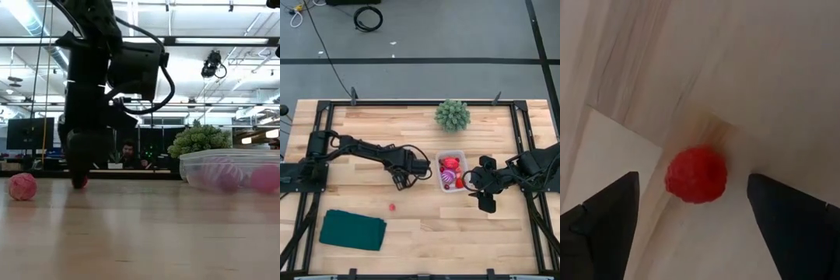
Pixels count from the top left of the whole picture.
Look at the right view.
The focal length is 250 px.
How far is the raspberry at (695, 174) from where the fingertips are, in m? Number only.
0.014
